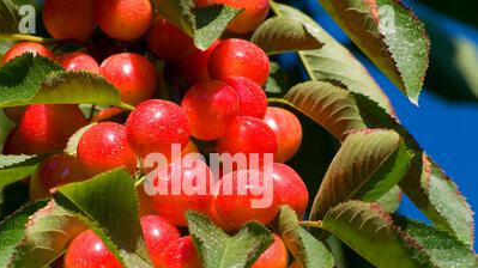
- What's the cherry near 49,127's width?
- 2.5 cm
